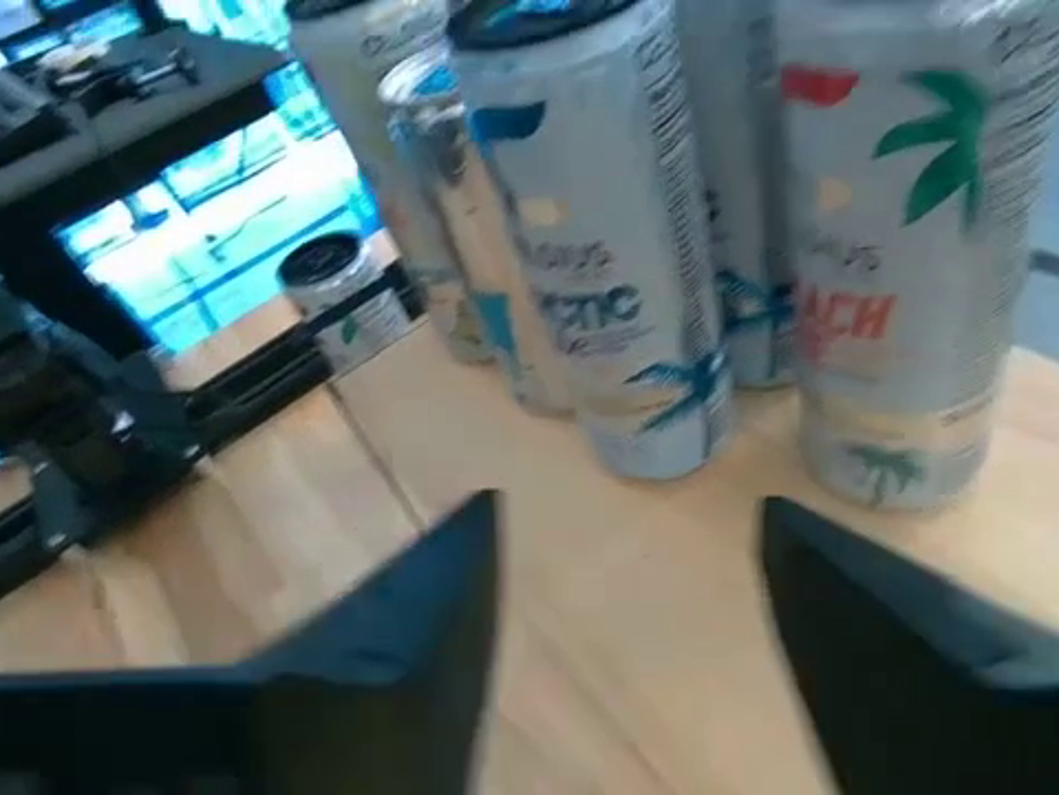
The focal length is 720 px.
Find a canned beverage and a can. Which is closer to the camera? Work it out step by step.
Canned beverage: pixel (565, 65), depth ≈ 15.5 cm
Can: pixel (420, 85), depth ≈ 21.7 cm
Comparison: 15.5 < 21.7
Answer: canned beverage
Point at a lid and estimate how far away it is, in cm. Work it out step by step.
Location: (327, 255)
Endpoints: (280, 279), (361, 239)
Size in the image = √((361 - 280)² + (279 - 239)²) = 90 px
Real size ≈ 5.4 cm
Distance from the camera = focal length · real size / size in the image = 720 · 5.4 / 90 = 43.2 cm
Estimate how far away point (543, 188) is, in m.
0.17
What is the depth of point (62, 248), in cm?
81.6
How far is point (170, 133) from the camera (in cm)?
83.1
